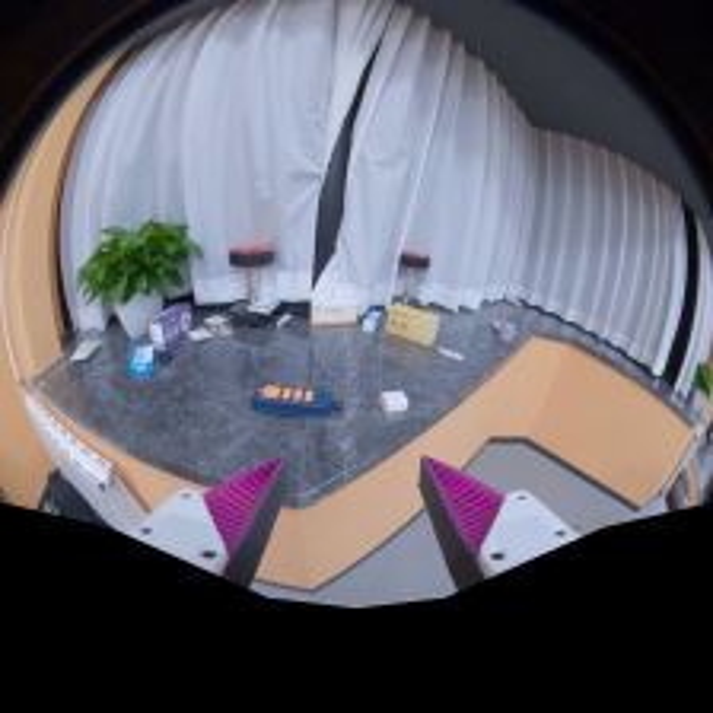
Input: What's the depth of point [431, 157] in this frame (cm)? Tell me briefly.
Output: 92 cm from the camera.
Input: Can you tell how far point [529, 179] is from the camera (cm)? Tell me briefly.
Output: Roughly 137 cm from the viewpoint.
Input: what is distance of point [377, 549] to the camera
Report lengths in cm. Tell me briefly.
Output: 104 cm or so.
